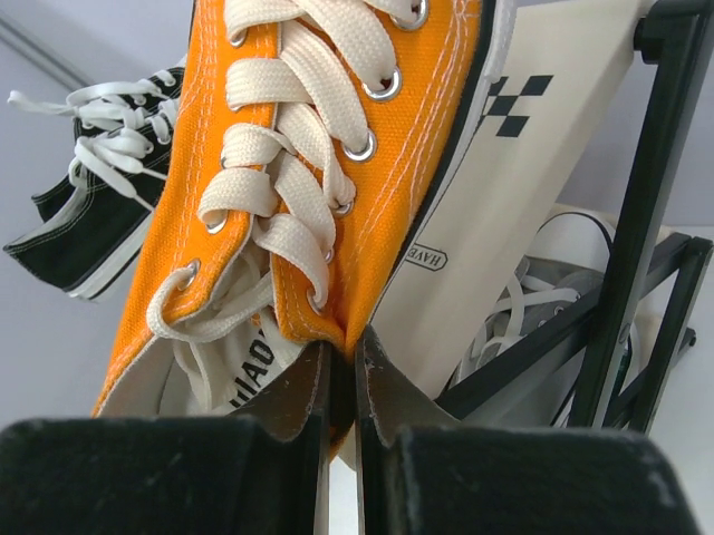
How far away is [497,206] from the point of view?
0.189 meters

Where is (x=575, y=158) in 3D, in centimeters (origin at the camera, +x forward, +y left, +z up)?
(19.3, -9.7, 5.0)

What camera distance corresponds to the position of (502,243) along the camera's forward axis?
0.181 m

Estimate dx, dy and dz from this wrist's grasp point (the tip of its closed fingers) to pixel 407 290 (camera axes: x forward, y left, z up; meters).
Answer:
(0.046, -0.026, 0.012)

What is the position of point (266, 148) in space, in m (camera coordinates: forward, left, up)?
(0.114, 0.024, 0.032)

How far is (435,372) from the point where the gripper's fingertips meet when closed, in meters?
0.049

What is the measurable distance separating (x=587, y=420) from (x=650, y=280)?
10.9 cm

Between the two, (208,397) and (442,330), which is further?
(442,330)

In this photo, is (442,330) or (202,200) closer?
(202,200)

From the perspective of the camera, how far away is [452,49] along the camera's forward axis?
0.327ft

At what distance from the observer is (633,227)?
0.217 metres

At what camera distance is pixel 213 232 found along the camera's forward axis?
0.120m

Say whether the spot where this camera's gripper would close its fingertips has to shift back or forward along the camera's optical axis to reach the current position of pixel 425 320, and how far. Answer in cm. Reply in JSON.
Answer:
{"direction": "forward", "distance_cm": 3.4}

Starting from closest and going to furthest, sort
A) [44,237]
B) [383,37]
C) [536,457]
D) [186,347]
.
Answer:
[536,457] < [383,37] < [186,347] < [44,237]

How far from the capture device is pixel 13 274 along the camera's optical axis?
0.665 meters

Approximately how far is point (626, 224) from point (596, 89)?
0.071 m

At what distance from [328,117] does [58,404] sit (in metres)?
0.830

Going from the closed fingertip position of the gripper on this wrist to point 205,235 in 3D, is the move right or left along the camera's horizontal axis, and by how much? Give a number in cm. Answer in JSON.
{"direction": "left", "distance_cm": 3.8}

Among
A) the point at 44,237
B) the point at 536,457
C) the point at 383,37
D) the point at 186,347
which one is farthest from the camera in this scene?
the point at 44,237

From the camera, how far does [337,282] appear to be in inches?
4.78

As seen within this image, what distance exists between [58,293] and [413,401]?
806 mm

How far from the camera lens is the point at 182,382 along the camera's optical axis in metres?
0.147

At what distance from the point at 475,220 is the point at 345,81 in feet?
0.342

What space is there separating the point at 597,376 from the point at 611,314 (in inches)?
1.50

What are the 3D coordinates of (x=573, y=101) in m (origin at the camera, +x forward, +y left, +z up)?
(0.190, -0.095, 0.074)

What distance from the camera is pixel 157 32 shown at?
0.541 m
